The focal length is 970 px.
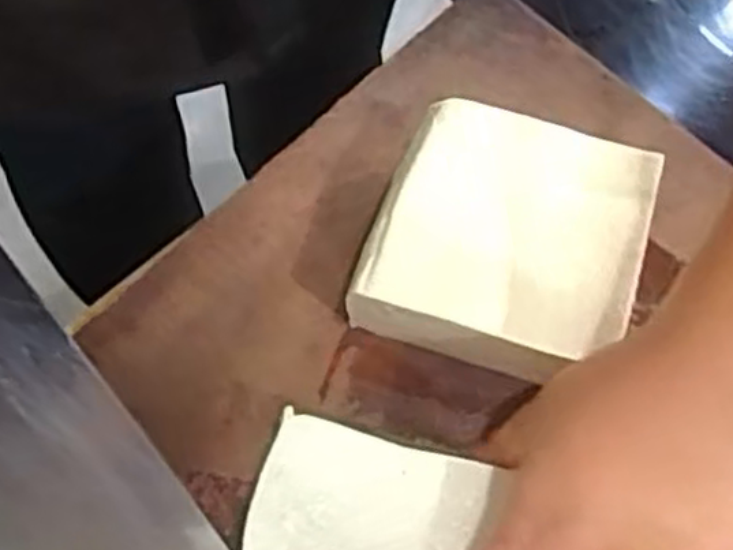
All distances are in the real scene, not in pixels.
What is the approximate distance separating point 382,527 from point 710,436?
0.141 meters

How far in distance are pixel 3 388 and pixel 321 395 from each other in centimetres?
16.0

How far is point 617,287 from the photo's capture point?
16.37 inches

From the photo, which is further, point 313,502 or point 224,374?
point 224,374

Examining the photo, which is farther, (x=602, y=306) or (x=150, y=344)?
(x=150, y=344)

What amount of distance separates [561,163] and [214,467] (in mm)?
210

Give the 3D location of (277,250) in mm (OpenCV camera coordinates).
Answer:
(-44, -12, 485)

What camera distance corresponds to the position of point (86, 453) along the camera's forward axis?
13.54 inches

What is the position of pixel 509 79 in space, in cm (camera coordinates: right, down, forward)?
(7.9, -10.7, 52.3)

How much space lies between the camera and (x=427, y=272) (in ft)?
1.367

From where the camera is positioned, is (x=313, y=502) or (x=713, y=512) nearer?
(x=713, y=512)

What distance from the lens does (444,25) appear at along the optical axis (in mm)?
535

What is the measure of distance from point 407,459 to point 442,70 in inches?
8.77

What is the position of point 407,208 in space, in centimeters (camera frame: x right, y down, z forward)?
(1.8, -3.0, 42.6)

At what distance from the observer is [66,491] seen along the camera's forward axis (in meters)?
0.318

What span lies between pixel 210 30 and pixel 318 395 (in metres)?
0.323

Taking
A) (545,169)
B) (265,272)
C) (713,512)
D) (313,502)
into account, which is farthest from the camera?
(265,272)

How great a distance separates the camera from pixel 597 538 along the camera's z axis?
34.4cm

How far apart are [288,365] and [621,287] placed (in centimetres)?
16.0

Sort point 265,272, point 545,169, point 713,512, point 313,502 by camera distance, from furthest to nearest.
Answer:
point 265,272 > point 545,169 > point 313,502 > point 713,512

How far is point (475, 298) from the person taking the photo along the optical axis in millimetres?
413

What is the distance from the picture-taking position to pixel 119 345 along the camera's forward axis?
1.533 feet

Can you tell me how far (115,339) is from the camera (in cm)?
46.8
